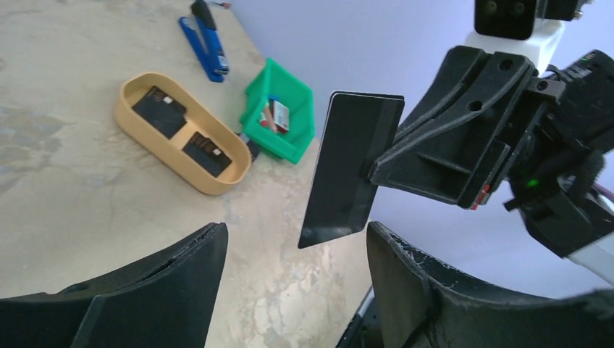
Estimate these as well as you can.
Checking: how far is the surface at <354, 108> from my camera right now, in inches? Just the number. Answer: 6
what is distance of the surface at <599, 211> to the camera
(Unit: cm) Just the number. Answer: 26
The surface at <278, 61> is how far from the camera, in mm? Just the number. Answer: 767
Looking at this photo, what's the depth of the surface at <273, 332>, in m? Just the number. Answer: 0.40
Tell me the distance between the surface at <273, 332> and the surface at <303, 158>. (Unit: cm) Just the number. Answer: 35
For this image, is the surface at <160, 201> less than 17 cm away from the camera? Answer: no
